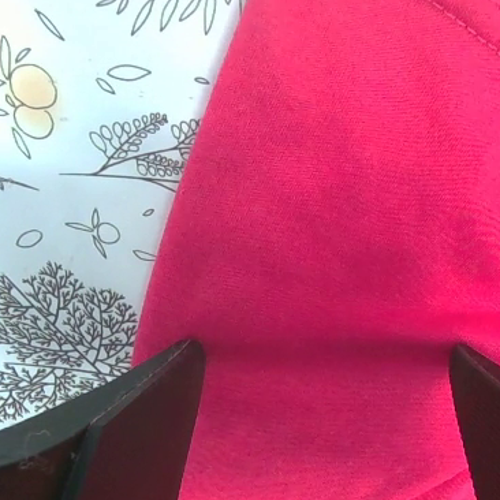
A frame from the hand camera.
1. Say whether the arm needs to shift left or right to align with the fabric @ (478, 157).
Right
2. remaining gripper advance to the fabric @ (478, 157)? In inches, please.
About 1.0 inches
